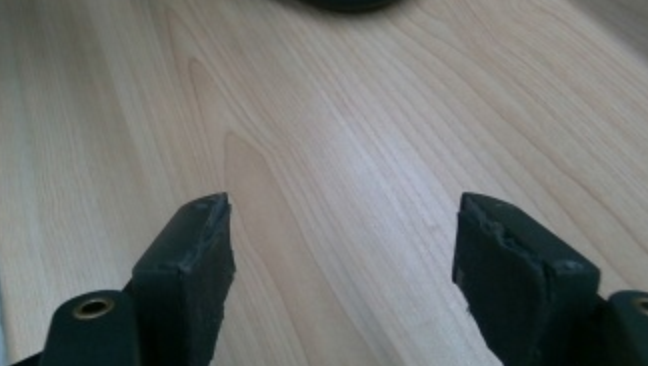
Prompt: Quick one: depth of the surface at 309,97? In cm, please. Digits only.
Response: 22.7

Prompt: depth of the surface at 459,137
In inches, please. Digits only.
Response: 8.2

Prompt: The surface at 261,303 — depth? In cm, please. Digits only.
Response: 17.9

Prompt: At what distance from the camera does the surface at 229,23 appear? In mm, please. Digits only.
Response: 260

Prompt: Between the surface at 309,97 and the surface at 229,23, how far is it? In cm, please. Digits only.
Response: 7.7

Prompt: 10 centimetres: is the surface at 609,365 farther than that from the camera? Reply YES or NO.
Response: NO

